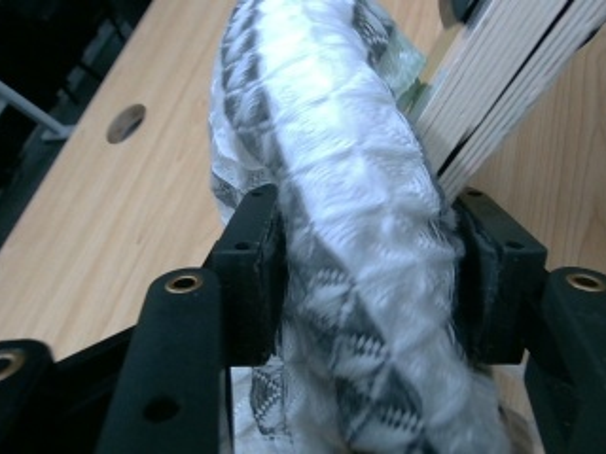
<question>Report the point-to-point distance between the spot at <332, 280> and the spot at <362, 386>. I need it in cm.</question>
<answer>1.9 centimetres</answer>
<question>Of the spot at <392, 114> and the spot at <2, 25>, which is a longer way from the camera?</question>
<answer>the spot at <2, 25></answer>
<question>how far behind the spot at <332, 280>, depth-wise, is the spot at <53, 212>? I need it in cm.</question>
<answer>32.4 centimetres</answer>
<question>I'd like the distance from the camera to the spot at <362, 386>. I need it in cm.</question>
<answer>7.1 centimetres</answer>
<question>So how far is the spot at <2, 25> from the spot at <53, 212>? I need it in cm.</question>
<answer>173.3 centimetres</answer>
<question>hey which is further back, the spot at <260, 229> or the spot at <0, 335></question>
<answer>the spot at <0, 335></answer>
